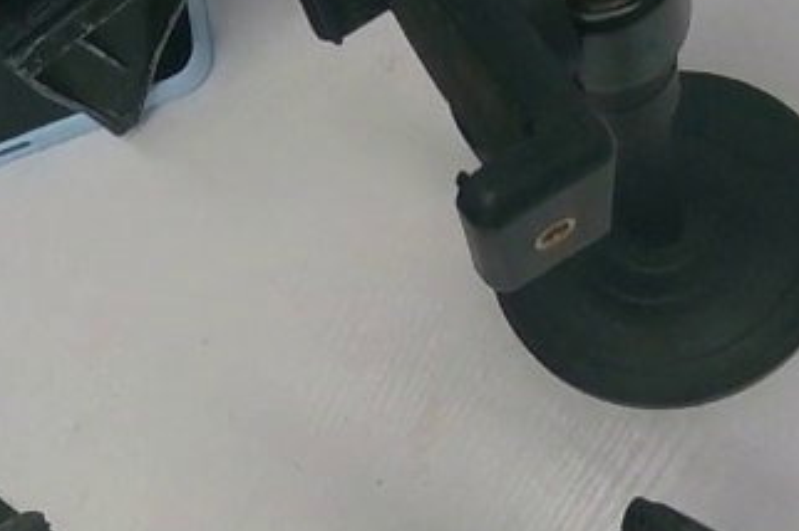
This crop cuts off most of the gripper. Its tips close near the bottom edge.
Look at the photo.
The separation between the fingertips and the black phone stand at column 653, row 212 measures 17.2 centimetres.
